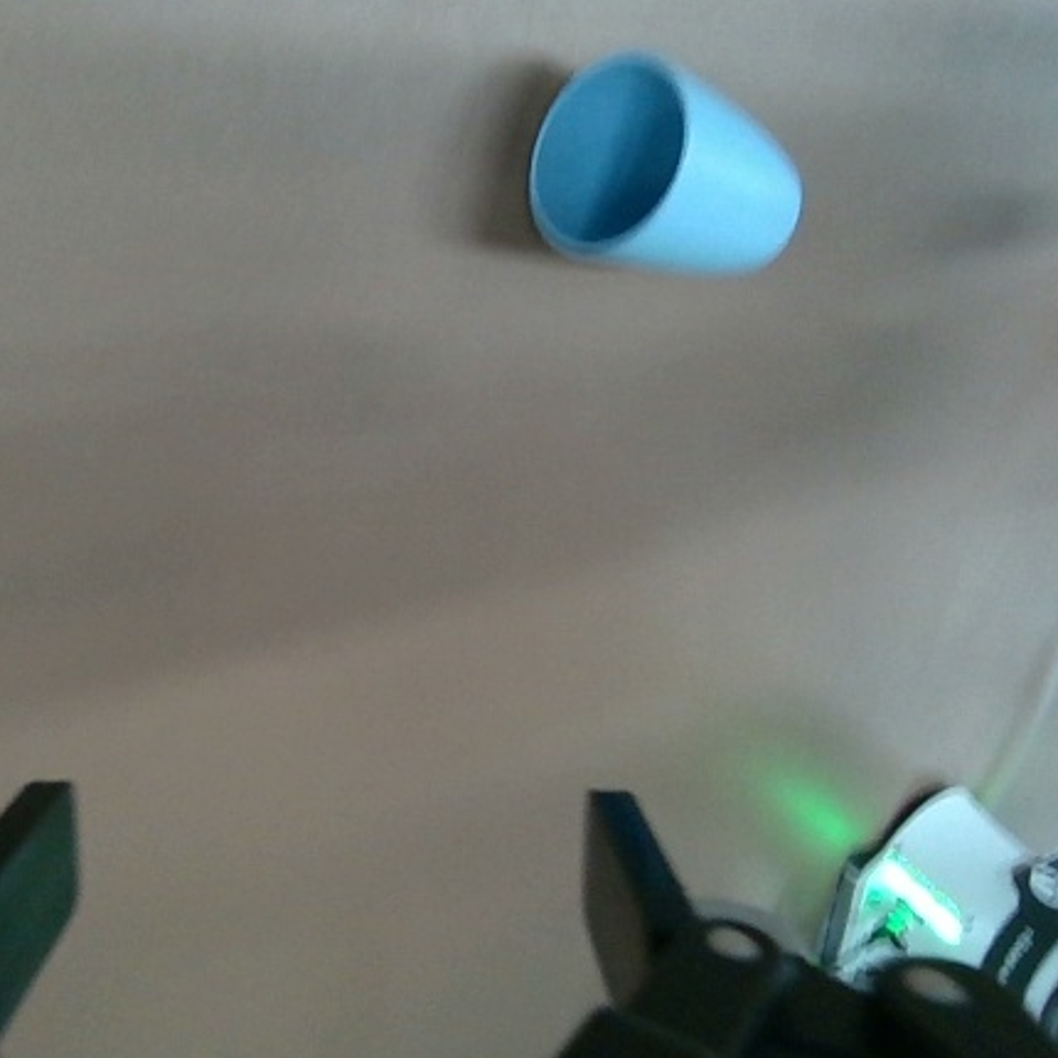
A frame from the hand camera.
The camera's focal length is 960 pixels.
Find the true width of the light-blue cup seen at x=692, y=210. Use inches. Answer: 2.8
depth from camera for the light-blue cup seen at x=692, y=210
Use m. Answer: 0.347
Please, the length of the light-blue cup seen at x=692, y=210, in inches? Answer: 4.4
